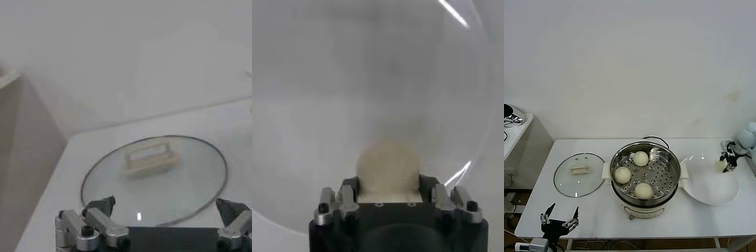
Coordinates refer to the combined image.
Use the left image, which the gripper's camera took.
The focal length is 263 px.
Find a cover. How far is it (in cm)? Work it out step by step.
Location: (155, 178)
Opposite edges: (83, 180), (226, 180)
Apparent span = 226 - 83 = 143 px
Actual span ≈ 27.9 cm
Distance = focal length · actual span / apparent span = 263 · 27.9 / 143 = 51.3 cm
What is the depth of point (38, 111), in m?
0.717
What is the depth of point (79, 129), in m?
0.751
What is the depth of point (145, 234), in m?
0.154
